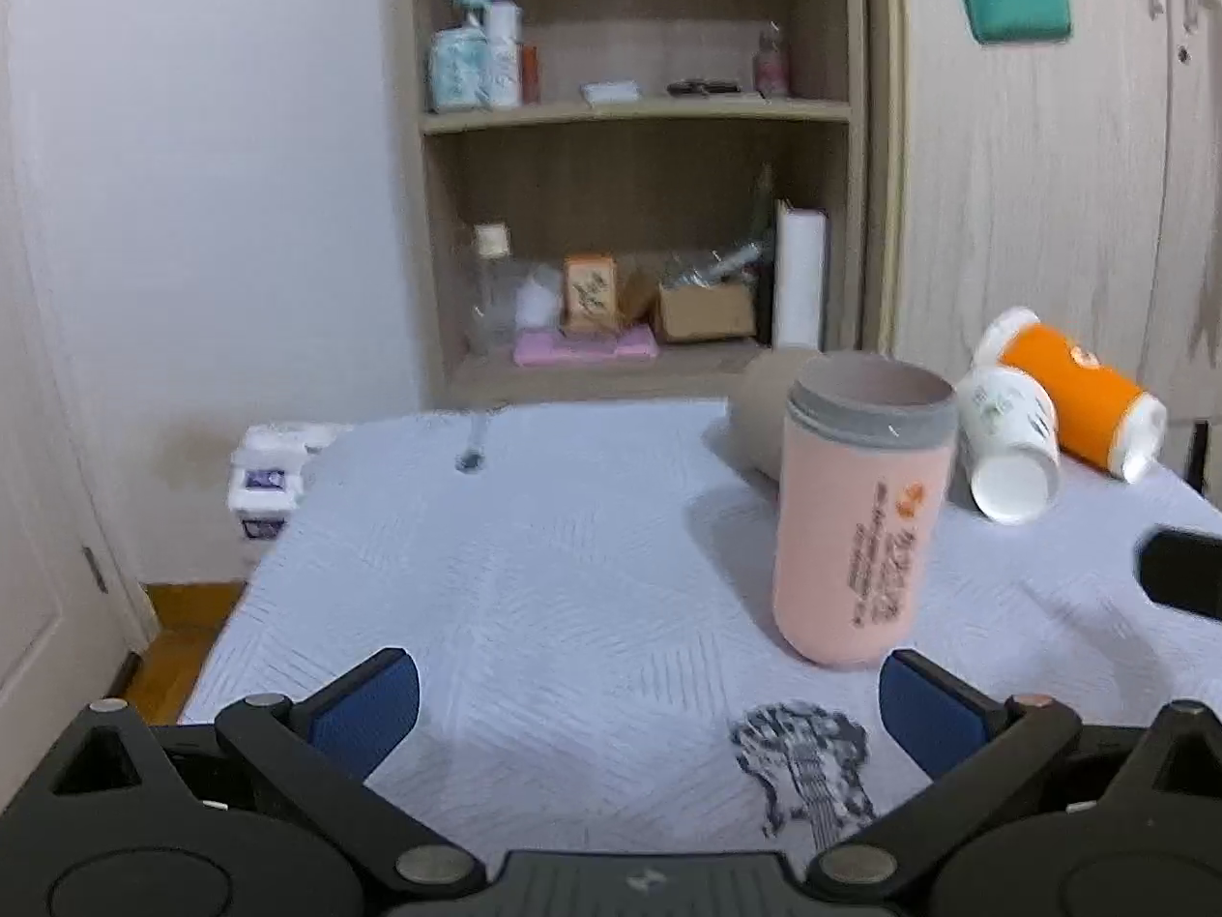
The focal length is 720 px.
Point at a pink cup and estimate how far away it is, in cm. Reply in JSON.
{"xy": [871, 424], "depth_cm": 22.4}
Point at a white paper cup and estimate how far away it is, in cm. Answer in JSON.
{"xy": [1005, 411], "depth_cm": 37.4}
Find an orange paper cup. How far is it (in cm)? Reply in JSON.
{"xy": [1113, 424], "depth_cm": 39.8}
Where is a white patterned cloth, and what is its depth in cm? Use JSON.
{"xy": [575, 594], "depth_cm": 33.0}
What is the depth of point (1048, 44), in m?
0.58
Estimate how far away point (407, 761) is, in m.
0.24
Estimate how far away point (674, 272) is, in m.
1.02
